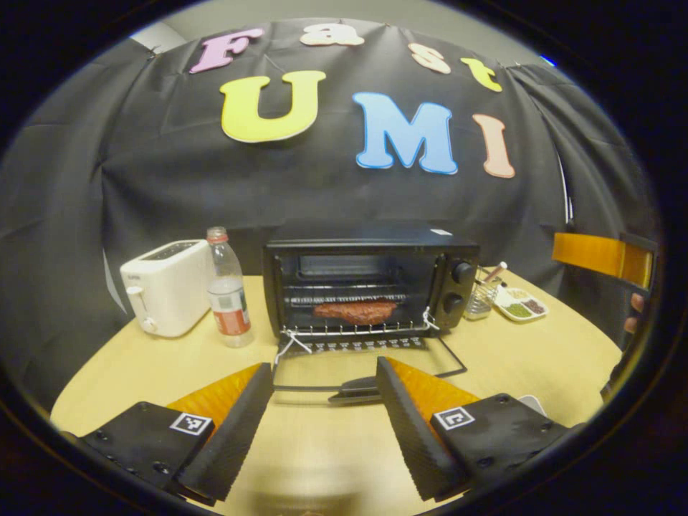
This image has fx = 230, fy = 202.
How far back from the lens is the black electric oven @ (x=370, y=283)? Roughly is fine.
51 cm
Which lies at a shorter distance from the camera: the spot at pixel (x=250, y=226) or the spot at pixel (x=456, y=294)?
the spot at pixel (x=456, y=294)
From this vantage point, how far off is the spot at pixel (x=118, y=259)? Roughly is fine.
53 cm
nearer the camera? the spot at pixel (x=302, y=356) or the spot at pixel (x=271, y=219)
the spot at pixel (x=302, y=356)
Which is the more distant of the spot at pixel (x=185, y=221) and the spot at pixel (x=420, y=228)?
the spot at pixel (x=185, y=221)
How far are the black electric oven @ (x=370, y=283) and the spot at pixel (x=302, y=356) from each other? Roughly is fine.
25 cm
